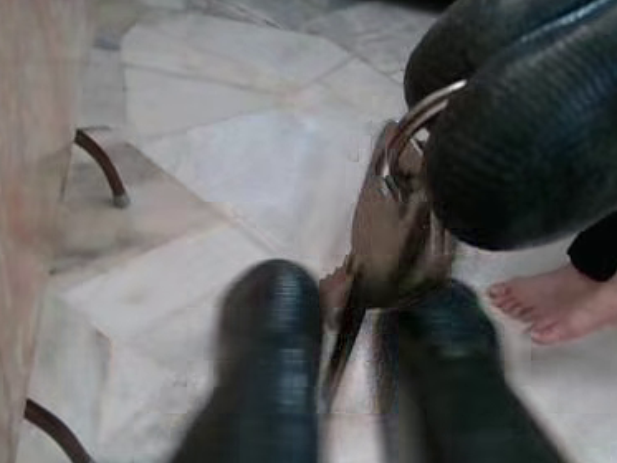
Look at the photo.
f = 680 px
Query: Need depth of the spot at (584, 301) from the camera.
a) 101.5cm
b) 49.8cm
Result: a
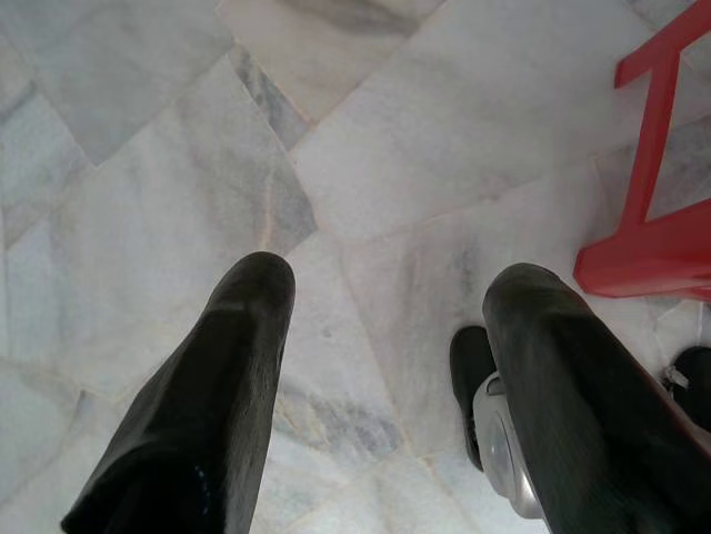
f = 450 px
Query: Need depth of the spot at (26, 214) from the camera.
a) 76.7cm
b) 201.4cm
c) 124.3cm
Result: a
